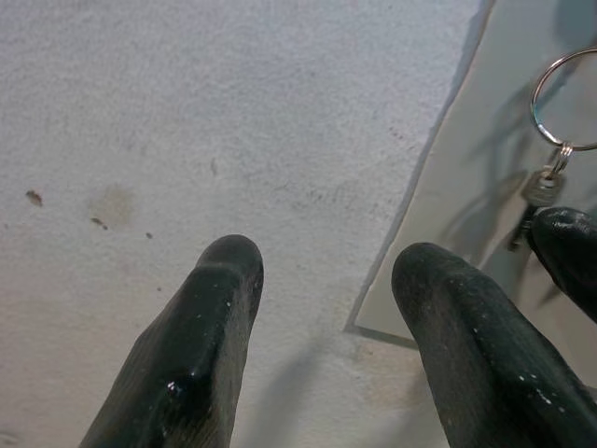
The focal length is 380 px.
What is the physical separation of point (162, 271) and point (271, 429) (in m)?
0.14

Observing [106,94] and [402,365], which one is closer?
[106,94]

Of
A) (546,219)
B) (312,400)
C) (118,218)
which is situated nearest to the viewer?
(546,219)

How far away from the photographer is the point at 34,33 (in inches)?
6.50

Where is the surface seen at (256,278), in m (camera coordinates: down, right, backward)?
(0.013, -0.012, -0.096)

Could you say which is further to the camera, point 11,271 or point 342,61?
point 11,271

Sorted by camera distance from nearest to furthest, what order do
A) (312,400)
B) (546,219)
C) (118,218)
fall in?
1. (546,219)
2. (118,218)
3. (312,400)

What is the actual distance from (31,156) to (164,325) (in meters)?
0.18

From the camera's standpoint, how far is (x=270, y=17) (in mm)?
159

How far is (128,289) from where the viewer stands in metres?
0.22

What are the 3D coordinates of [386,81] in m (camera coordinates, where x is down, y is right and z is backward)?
(-0.066, 0.038, -0.169)

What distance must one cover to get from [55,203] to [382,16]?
18.8 cm

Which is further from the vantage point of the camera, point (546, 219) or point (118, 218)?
point (118, 218)

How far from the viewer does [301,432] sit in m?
0.26

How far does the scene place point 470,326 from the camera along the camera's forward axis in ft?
0.21

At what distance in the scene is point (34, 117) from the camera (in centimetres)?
18.1

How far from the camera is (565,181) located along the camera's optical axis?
0.579 feet

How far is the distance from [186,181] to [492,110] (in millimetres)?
150

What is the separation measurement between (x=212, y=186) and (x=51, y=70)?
89mm

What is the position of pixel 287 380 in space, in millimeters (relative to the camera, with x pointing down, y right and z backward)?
(99, -10, -242)

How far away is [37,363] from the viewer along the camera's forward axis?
24.4 cm

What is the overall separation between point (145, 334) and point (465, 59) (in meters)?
0.17

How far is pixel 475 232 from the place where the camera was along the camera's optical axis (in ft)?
0.63
